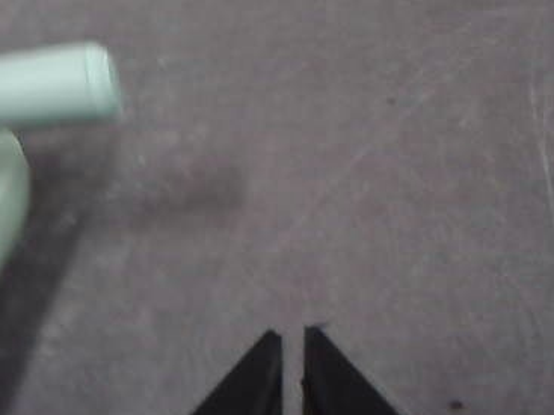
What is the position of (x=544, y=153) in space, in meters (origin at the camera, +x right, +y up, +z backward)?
(0.155, 0.032, -0.393)

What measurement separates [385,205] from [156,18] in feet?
1.10

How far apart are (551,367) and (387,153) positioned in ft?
0.55

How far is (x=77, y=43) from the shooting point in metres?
0.58

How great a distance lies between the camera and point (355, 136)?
425 millimetres

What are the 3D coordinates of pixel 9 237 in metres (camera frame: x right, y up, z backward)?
(-0.125, -0.014, -0.324)

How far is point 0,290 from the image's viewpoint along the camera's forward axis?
33.9cm

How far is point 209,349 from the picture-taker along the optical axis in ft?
0.98

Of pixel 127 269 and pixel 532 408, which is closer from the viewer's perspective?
pixel 532 408

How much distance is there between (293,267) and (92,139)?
18.7 cm

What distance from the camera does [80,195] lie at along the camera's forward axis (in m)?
0.40

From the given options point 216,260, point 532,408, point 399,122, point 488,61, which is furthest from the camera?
point 488,61

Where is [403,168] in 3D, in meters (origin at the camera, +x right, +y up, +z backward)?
(0.074, 0.023, -0.394)

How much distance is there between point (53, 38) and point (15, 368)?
367 millimetres

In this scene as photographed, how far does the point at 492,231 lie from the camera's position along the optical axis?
344 mm

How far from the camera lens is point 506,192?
36.8 centimetres

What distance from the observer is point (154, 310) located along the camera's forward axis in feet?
1.05

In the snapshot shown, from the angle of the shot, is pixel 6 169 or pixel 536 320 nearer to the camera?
pixel 536 320

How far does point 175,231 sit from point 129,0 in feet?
1.18

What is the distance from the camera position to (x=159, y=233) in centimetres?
36.6

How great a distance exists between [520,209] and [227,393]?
0.962 ft

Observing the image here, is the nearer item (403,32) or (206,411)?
(206,411)

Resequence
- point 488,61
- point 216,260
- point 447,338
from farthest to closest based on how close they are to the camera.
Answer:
1. point 488,61
2. point 216,260
3. point 447,338
